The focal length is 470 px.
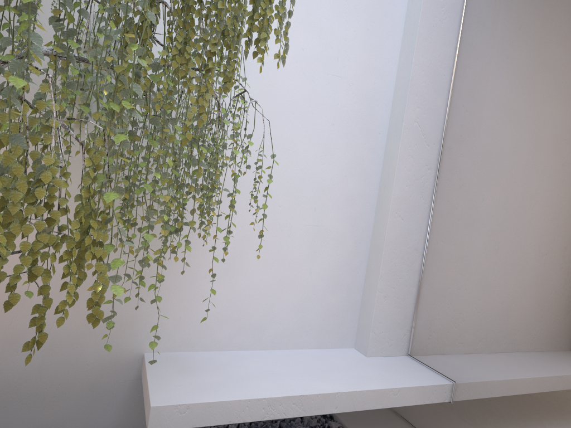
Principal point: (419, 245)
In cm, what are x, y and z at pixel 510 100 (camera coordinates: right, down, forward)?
(47, -76, 244)

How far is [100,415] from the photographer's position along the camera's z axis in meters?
2.29

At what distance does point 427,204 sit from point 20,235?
79.3 inches

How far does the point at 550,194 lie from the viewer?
2.14 m

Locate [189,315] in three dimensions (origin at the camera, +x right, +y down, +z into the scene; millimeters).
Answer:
(-1183, 363, 2451)

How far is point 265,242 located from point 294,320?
50 centimetres

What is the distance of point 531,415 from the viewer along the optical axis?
2.09m

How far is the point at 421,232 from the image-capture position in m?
2.93

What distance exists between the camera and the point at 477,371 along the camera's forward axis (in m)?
2.42

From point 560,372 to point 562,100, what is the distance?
1212 mm

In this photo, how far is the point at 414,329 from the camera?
2954 mm

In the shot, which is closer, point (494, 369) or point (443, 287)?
point (494, 369)

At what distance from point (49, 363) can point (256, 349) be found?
926 millimetres

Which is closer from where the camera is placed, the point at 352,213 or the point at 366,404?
the point at 366,404

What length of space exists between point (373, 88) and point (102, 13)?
1927 mm

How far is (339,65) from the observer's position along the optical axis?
2.73 meters

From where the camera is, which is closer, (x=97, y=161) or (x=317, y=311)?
(x=97, y=161)

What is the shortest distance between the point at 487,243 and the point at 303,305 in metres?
1.14

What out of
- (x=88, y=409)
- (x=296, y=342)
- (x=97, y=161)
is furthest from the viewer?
(x=296, y=342)

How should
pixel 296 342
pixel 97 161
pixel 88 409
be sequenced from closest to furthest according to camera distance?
pixel 97 161
pixel 88 409
pixel 296 342

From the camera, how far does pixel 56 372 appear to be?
7.14ft

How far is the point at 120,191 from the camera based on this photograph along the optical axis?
1.35 m

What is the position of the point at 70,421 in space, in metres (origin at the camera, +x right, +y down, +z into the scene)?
(-1.63, 0.83, 2.23)
